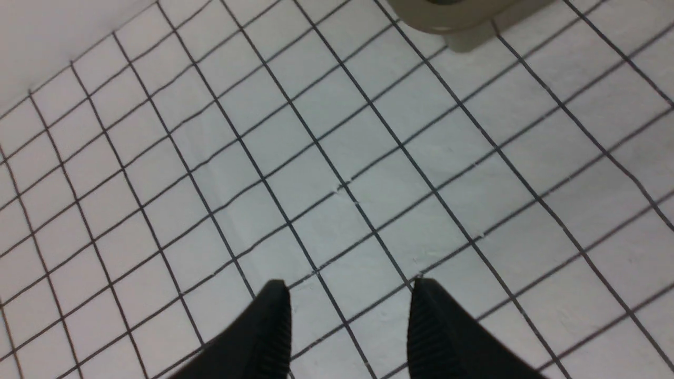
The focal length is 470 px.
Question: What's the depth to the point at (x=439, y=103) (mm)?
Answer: about 324 millimetres

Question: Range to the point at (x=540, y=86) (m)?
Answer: about 0.308 metres

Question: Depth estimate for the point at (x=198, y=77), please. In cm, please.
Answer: about 38.3 centimetres

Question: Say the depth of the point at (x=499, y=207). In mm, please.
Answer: about 297 millimetres

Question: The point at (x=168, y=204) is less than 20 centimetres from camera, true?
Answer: no

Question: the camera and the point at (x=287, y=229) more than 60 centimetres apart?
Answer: no

